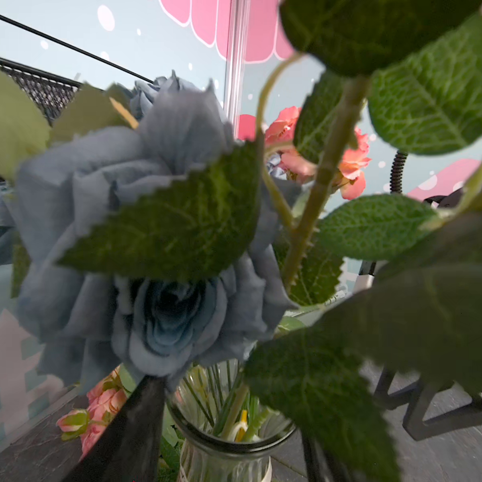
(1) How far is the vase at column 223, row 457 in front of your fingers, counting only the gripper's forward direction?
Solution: 24 mm
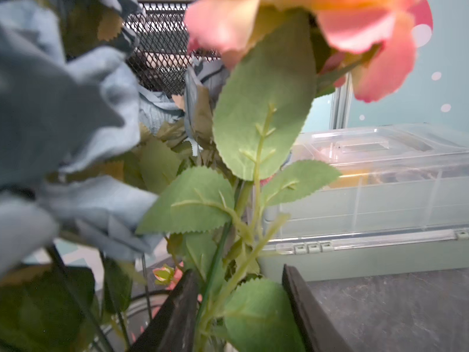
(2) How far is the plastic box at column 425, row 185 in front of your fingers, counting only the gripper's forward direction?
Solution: 176 mm
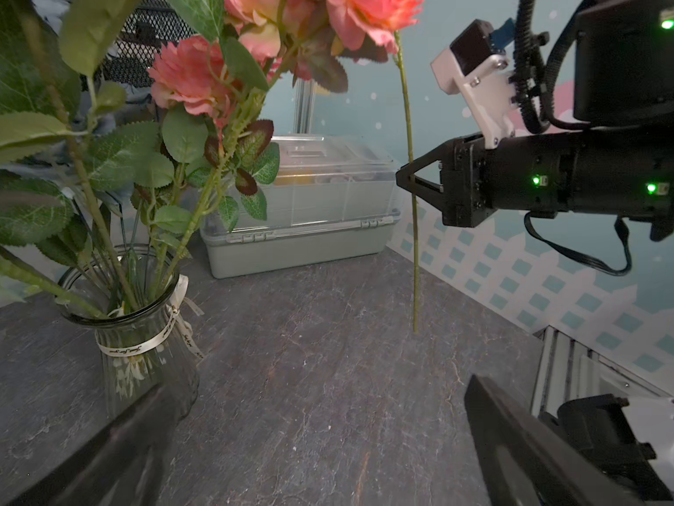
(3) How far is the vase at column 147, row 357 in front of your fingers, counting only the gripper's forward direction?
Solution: 148 mm
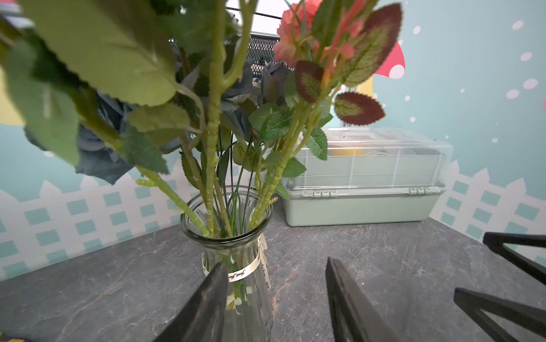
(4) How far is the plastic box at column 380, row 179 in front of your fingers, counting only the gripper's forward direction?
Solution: 336 mm
